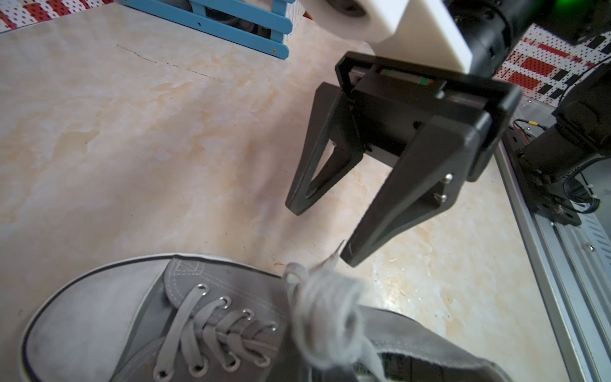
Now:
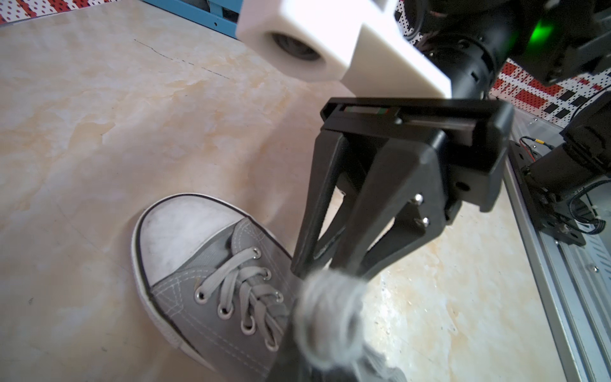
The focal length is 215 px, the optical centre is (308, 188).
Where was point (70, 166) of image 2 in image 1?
[55, 176]
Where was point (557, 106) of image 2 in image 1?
[551, 86]
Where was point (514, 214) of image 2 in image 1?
[508, 198]
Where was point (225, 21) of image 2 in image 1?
[209, 20]
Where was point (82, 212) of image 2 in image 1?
[69, 221]
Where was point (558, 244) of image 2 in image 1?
[553, 225]
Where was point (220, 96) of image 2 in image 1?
[206, 96]
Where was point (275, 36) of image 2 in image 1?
moved
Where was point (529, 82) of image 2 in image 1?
[521, 64]
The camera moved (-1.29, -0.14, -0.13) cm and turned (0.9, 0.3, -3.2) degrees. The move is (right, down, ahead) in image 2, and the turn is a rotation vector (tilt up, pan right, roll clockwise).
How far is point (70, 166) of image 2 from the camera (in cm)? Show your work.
Same point in image 1: (55, 176)
Lens distortion: small
Corrected for the turn = (55, 176) rotated by (-0.9, -0.3, 3.2) degrees = (54, 165)
Shift in x = 54 − 70 = -16 px
Pixels from centre = 54 − 308 = -254 px
Depth = (focal length × move right − pixels from centre × move ahead) ÷ shift = (215 × (-1.29) − (-254) × (-0.13)) ÷ (-16) = (-277.35 − 33.02) ÷ (-16) = -310.37 ÷ (-16) = 19.4 cm
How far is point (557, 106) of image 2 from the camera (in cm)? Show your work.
Same point in image 1: (551, 86)
Lens distortion: small
Corrected for the turn = (551, 86) rotated by (-0.9, -0.3, 3.2) degrees = (552, 104)
Shift in x = 552 − 557 = -5 px, too small to triangulate
Estimated depth ≈ 53.6 cm
